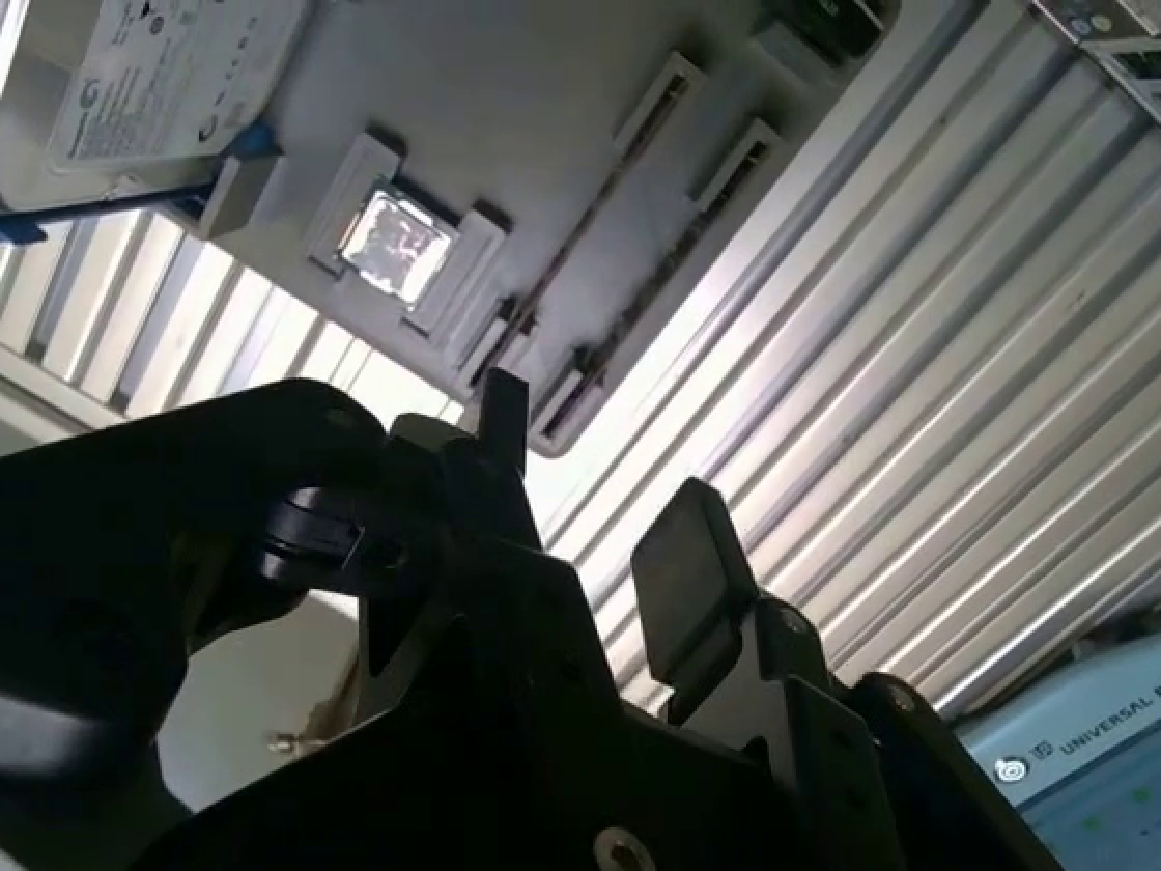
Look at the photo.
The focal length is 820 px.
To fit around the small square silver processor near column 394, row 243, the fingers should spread 1.4 inches.
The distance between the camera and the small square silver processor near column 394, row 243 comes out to 12.3 inches.
